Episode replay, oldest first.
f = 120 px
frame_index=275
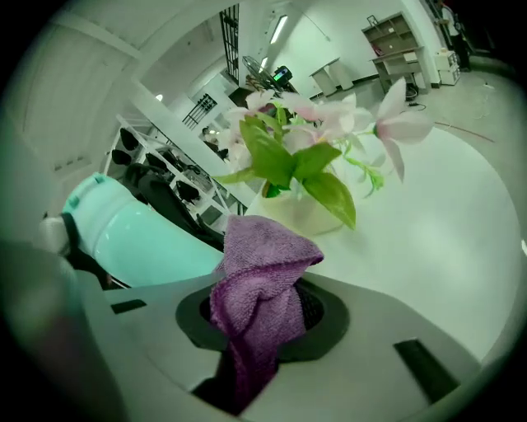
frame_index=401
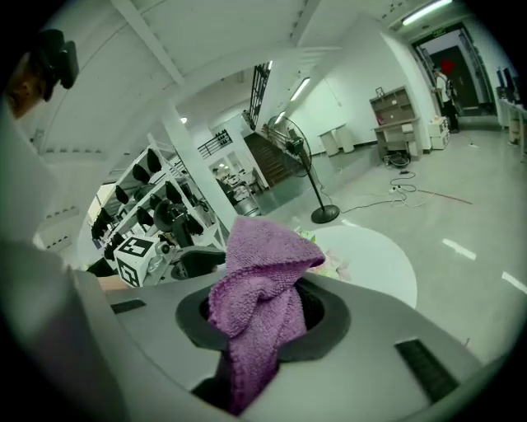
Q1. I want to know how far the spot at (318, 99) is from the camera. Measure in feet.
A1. 9.7 ft

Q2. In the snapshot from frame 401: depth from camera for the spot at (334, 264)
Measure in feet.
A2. 0.8 ft

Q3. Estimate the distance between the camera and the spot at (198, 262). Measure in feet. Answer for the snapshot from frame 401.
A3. 0.8 ft

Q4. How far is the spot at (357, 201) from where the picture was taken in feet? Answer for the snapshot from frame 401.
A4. 5.0 ft

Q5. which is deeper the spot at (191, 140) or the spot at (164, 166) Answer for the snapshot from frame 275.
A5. the spot at (191, 140)

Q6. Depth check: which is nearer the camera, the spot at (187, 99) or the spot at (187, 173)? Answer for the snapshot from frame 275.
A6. the spot at (187, 173)

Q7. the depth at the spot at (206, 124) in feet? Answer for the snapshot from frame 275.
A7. 18.9 ft

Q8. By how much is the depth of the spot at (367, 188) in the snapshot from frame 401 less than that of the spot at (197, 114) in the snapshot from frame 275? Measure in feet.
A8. 12.4 ft

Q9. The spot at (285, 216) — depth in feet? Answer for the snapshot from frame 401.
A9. 7.0 ft

